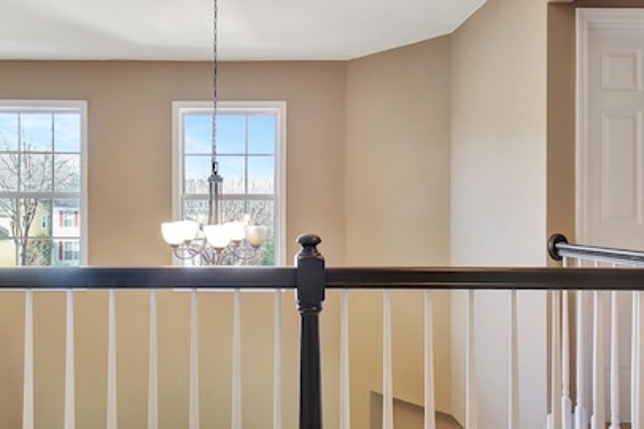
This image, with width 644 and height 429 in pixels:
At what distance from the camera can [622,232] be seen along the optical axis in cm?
309

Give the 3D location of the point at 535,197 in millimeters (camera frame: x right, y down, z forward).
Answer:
(1156, -81, 3141)

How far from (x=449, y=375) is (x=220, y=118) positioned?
9.35 ft

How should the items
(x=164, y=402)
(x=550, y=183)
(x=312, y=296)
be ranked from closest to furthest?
(x=312, y=296), (x=550, y=183), (x=164, y=402)

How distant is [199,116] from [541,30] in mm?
2723

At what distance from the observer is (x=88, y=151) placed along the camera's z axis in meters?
4.48

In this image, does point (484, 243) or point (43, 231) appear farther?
point (43, 231)

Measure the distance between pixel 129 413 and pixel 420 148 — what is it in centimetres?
329

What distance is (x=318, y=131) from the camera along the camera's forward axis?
186 inches

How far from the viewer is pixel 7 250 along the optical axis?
4.41m

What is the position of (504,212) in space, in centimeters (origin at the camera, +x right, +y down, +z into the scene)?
(111, 0, 348)

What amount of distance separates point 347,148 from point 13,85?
2.93 meters

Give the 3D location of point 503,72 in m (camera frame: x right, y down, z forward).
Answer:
(1.09, -0.86, 3.55)

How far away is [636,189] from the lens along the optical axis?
10.2ft

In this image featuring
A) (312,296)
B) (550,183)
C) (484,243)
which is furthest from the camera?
(484,243)

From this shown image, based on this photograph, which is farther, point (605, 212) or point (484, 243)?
point (484, 243)

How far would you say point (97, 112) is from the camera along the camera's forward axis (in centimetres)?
451

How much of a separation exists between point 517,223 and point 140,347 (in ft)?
10.3

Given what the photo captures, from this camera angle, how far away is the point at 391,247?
4432 mm

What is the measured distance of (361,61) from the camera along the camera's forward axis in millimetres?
4668

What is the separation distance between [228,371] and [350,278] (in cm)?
345

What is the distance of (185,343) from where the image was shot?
448 centimetres

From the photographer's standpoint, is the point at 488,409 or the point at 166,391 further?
the point at 166,391
